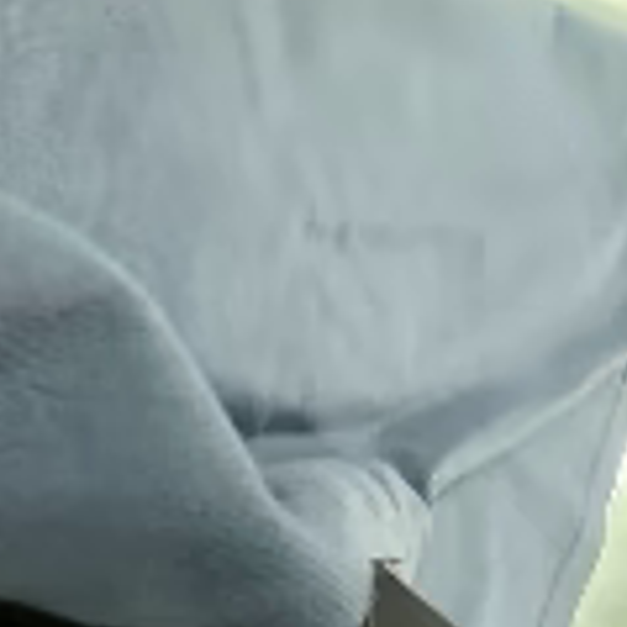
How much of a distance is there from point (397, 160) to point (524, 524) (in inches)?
5.45

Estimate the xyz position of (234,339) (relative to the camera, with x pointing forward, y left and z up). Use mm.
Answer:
(278, 17, -6)

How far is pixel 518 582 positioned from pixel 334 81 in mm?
182

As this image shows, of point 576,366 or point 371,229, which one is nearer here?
point 371,229

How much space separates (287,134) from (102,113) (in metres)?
0.06

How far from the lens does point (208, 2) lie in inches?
10.29

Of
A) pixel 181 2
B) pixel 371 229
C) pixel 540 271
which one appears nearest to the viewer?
pixel 181 2

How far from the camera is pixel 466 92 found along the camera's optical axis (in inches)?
13.47

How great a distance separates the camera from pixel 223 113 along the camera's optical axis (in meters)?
0.27

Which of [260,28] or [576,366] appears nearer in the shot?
[260,28]

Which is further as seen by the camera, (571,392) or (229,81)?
(571,392)

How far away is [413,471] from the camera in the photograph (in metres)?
0.33

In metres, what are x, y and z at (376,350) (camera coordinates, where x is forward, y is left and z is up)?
(0.319, -0.016, -0.009)

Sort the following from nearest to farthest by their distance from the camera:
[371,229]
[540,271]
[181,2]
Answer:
1. [181,2]
2. [371,229]
3. [540,271]

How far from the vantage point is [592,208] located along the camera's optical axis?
0.40 m

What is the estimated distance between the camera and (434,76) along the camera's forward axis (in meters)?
0.33

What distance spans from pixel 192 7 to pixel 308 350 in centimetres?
8.3

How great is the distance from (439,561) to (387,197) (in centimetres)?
10.9

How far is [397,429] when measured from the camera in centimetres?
33.0

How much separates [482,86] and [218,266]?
0.11 metres

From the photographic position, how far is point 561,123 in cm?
38.2

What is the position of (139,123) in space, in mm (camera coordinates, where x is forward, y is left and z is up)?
(250, 34, 37)

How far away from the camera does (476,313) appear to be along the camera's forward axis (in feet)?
1.17
